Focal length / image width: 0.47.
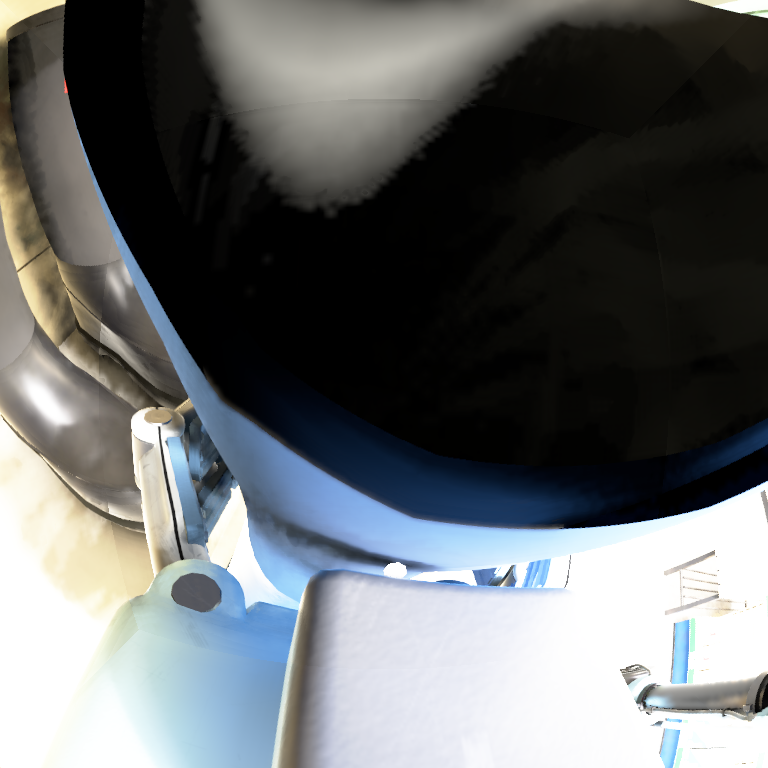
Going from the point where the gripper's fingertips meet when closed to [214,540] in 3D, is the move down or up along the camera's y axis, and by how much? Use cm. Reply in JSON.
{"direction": "down", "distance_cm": 11.1}

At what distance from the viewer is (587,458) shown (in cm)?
6.5

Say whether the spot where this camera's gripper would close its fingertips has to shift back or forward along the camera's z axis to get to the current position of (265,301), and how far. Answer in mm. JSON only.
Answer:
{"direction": "back", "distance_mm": 46}

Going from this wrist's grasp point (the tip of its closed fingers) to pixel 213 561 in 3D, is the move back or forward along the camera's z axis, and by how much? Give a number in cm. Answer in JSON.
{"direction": "forward", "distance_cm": 12.4}

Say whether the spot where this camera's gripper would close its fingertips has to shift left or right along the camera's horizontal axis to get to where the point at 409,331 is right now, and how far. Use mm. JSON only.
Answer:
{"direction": "right", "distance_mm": 20}

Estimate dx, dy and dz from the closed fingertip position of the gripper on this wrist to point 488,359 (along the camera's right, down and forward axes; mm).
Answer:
(52, -38, 4)

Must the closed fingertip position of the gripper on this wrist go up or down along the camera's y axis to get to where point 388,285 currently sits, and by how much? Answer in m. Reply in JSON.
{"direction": "up", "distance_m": 0.072}

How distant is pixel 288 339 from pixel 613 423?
0.111 metres

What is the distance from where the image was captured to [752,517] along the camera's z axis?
2086 mm

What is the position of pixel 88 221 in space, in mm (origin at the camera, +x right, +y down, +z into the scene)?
(-254, -140, 217)

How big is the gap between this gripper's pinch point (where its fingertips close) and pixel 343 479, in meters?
0.119

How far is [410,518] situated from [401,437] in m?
0.210

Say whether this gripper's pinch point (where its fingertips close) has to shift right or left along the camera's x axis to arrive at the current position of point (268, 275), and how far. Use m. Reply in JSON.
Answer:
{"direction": "left", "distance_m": 0.025}

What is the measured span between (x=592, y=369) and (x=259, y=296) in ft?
0.310

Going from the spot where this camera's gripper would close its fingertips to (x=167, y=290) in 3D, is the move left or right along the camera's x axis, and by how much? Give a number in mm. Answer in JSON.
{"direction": "left", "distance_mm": 22}

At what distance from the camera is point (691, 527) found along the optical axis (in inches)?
71.36

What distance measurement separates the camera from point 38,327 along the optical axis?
0.202m

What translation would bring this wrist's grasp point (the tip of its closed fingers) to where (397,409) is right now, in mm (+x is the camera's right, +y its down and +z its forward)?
(16, -13, 67)

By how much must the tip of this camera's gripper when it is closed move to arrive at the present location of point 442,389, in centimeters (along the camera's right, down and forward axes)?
(3.7, -2.5, 3.4)

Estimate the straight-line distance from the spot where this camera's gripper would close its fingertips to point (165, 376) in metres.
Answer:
0.259
